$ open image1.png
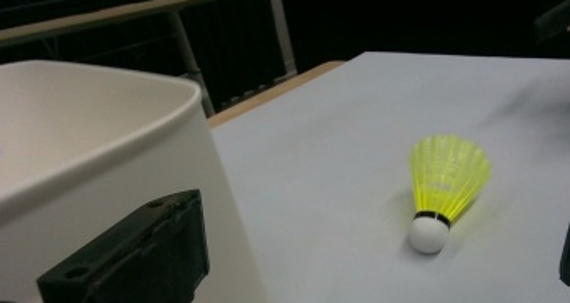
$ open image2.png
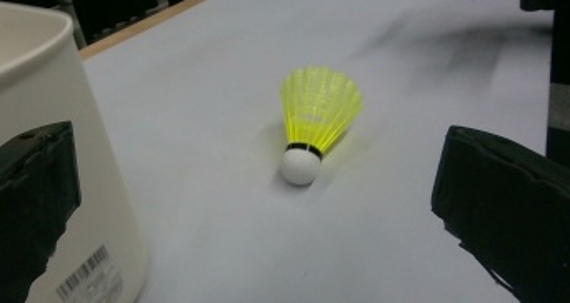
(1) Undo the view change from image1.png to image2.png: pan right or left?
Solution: Left
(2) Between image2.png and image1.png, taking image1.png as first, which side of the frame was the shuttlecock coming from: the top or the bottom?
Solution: The bottom
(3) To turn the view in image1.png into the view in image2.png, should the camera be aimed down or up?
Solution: Down
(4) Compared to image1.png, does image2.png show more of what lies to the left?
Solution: No
